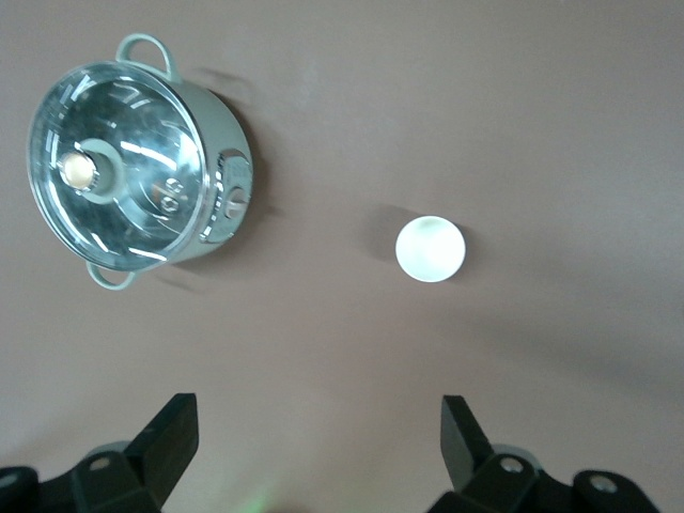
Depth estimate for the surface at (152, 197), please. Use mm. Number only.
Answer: 557
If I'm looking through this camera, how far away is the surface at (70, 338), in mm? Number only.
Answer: 712
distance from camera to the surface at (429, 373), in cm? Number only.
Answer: 58.9
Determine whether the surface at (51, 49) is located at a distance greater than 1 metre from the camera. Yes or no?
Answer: no
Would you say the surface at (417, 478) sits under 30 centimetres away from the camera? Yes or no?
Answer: no
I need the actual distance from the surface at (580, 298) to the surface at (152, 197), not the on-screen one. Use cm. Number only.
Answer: 57.9
